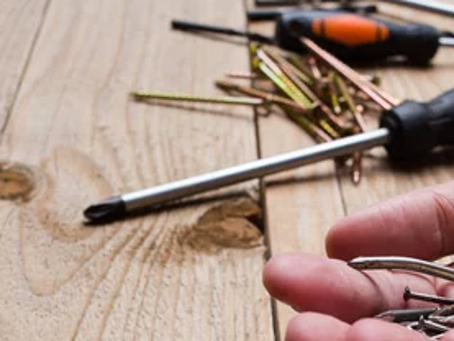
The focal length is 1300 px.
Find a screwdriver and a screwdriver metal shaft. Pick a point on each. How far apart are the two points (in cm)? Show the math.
Screwdriver: pixel (404, 130), depth ~ 53.2 cm
Screwdriver metal shaft: pixel (235, 174), depth ~ 51.5 cm
Offset in the image plane ~ 7.1 cm
Depth offset = 53.2 - 51.5 = 1.7 cm
Distance = sqrt(offset in the image plane**2 + depth offset**2) = sqrt(7.1**2 + 1.7**2) = 7.3 cm
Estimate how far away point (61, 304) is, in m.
0.461
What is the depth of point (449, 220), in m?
0.439
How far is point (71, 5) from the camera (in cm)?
64.3
